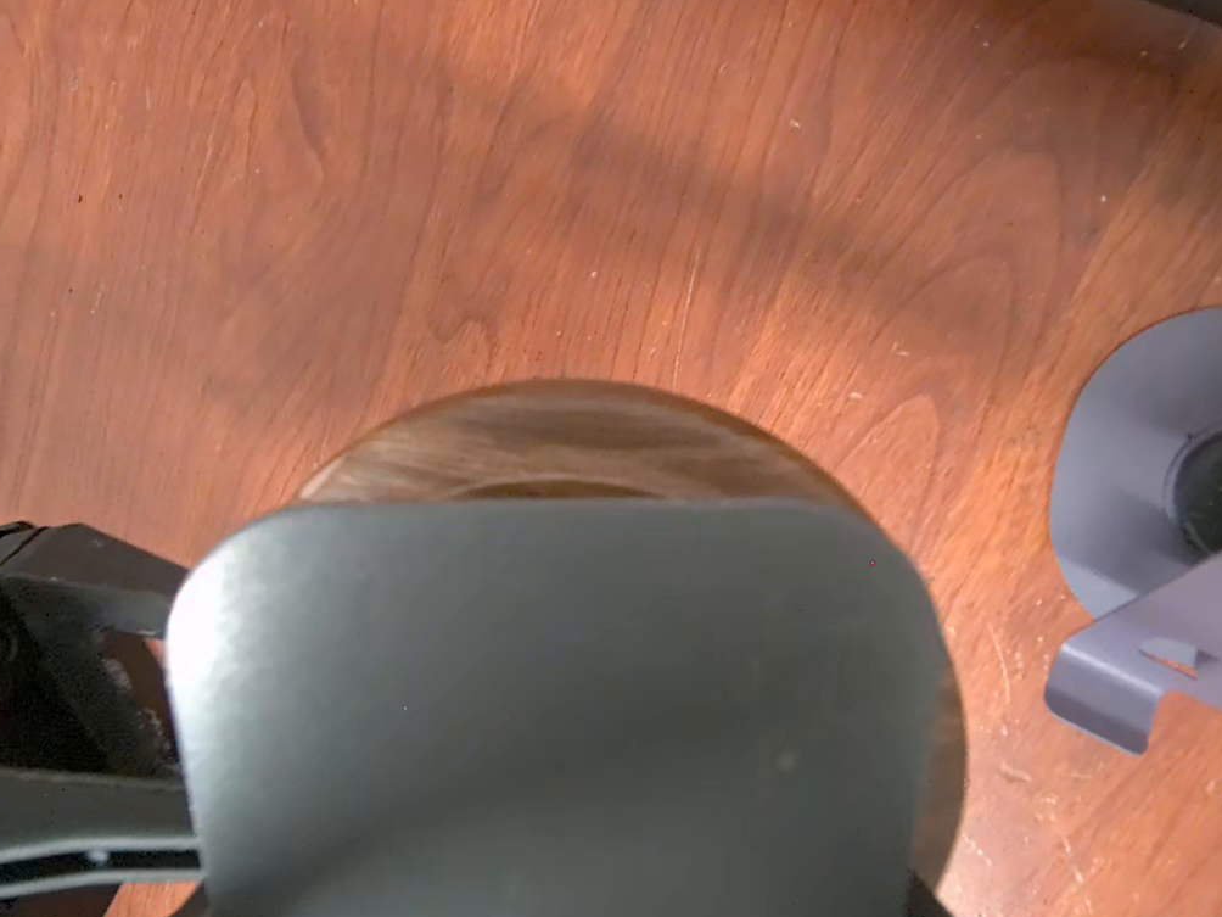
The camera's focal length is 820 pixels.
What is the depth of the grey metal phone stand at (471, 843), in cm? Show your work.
Actual size ≈ 6.5 cm
Edges: (200, 843), (907, 843)
Apparent size = 907 - 200 = 707 px
Distance = focal length × actual size / apparent size = 820 × 6.5 / 707 = 7.5 cm
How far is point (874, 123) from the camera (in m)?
0.220
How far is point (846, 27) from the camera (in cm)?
22.0
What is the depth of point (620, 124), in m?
0.247
